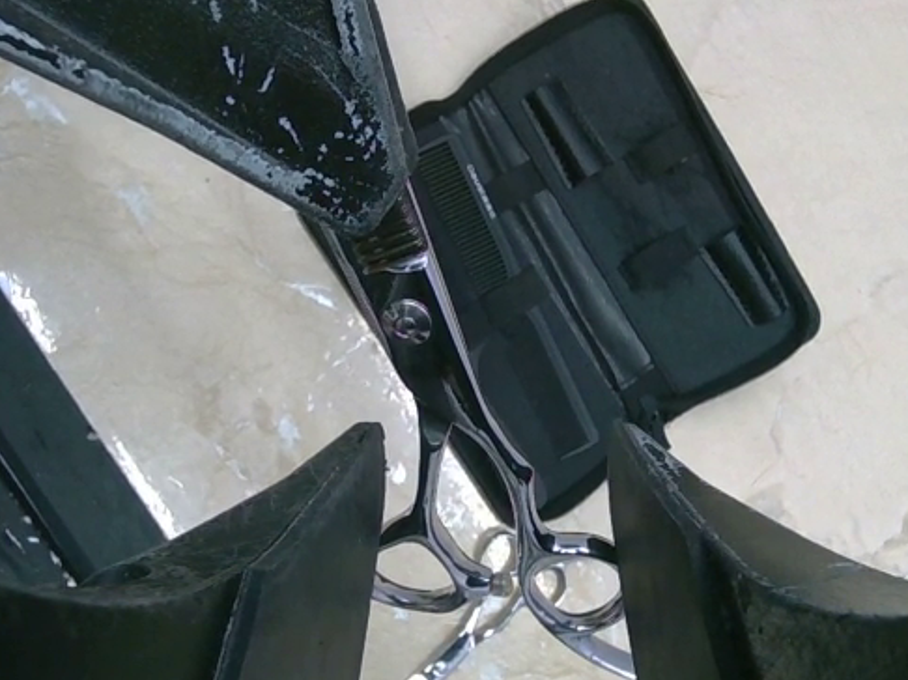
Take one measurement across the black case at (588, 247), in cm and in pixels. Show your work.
True size ≈ 21.6 cm
Edge pixels: (485, 64), (680, 411)
Apparent size = √((680 - 485)² + (411 - 64)²) = 398 px
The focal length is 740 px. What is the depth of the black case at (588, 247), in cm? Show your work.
Depth = focal length × true size / apparent size = 740 × 21.6 / 398 = 40.2 cm
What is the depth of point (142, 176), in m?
0.35
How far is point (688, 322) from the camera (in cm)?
40.7
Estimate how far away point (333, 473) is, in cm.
11.1
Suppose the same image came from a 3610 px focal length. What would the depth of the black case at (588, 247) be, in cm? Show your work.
Depth = focal length × true size / apparent size = 3610 × 21.6 / 398 = 195.9 cm
